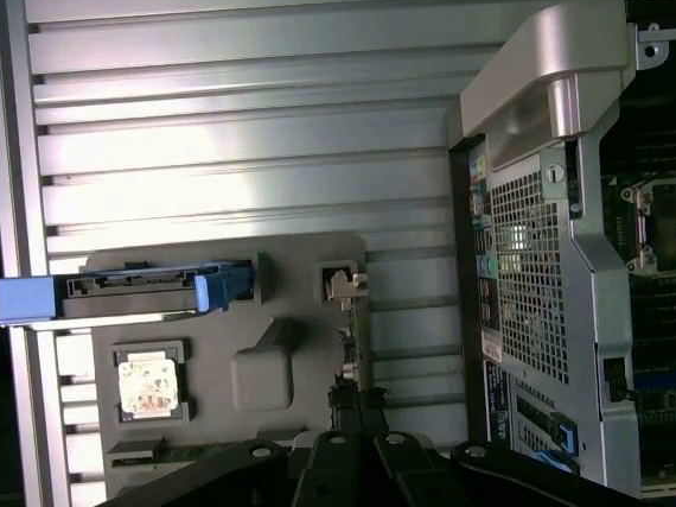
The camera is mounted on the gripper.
The Euclidean distance from the processor chip @ (146, 387) to the grey holder @ (273, 372) measures 17.0 centimeters.
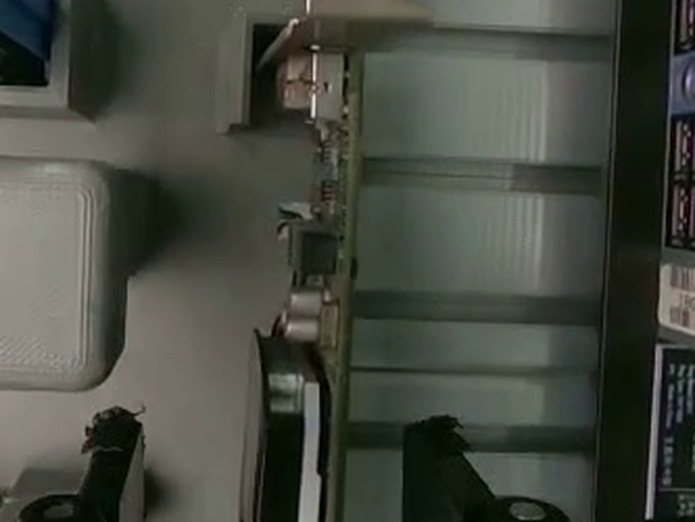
The Euclidean distance from pixel (470, 341) to pixel (120, 195) measures 17.0 centimeters.
